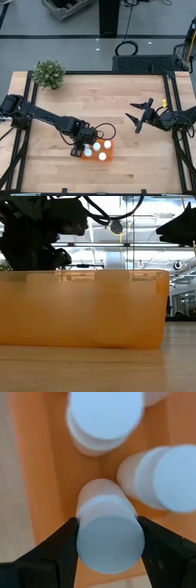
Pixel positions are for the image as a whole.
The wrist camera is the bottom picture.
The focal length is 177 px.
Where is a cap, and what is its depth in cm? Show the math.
Location: (109, 541)
Endpoints: (110, 502), (110, 573)
Size in pixels = 573 - 502 = 71 px
Actual size ≈ 3.5 cm
Depth = focal length * actual size / size in pixels = 177 * 3.5 / 71 = 8.7 cm
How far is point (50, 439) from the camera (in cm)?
14.7
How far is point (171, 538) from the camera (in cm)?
7.4
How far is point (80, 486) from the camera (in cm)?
15.4
